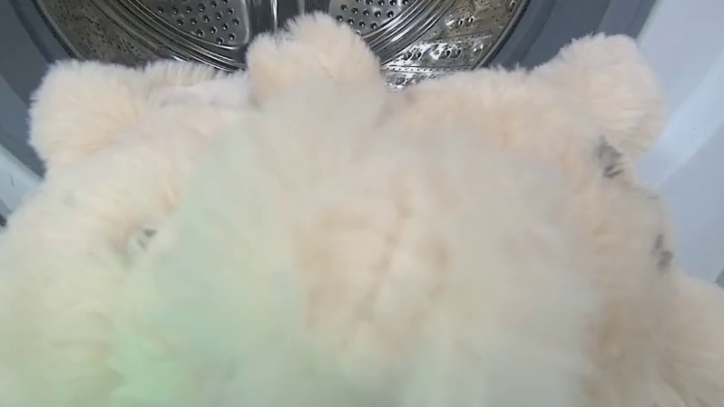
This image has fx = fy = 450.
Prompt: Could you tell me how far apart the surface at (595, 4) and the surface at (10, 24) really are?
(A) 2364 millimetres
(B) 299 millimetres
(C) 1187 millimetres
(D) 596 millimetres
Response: B

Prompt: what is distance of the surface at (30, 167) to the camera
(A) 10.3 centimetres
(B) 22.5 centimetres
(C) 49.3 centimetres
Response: B

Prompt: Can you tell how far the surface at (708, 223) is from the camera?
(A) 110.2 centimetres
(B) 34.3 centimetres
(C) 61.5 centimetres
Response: B

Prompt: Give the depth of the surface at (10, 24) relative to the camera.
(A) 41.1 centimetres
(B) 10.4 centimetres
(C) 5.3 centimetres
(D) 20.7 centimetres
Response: D

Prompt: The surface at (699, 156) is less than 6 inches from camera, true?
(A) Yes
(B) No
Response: B

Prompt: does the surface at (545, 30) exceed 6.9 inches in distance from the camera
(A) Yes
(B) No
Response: A

